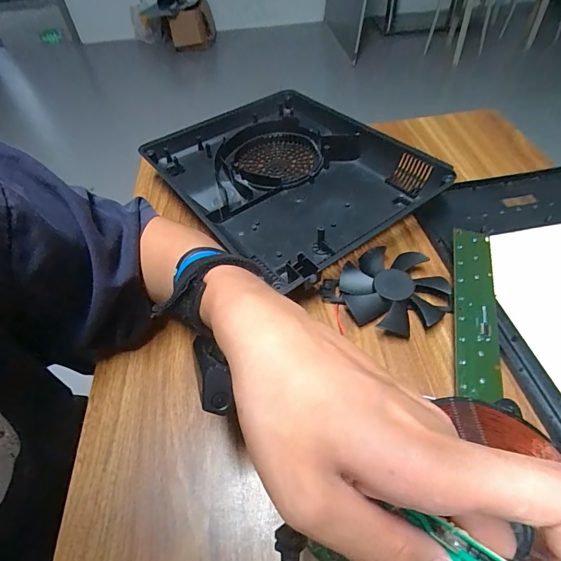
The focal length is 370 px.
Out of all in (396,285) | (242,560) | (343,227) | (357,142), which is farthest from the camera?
(357,142)

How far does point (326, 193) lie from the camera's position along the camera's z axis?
18.97 inches

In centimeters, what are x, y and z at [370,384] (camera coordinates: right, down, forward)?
(3.7, 4.2, 15.0)

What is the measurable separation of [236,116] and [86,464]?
1.654 ft

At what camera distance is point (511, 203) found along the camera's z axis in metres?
0.47

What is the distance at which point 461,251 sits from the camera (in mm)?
385

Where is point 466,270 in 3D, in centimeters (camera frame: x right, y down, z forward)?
(18.7, -1.0, 37.0)

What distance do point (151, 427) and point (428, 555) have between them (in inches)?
9.70

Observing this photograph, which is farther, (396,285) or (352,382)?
(396,285)

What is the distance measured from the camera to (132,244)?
31.2 cm

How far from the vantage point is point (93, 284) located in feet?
0.94

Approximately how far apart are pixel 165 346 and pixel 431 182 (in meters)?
0.35

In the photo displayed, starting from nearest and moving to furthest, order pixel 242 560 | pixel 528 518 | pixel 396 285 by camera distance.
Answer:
pixel 528 518 < pixel 242 560 < pixel 396 285

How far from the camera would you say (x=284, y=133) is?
0.57 meters

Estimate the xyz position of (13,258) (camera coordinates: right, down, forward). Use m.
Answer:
(-0.178, -0.014, 0.245)

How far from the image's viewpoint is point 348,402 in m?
0.14

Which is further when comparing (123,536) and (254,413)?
(123,536)

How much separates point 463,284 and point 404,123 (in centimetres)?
36.3

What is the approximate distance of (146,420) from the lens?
32.2 centimetres

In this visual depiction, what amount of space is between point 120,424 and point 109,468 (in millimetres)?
36

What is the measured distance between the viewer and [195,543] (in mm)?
262

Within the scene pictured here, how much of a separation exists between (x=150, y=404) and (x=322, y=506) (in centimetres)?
23.9

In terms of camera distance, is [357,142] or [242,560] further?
[357,142]
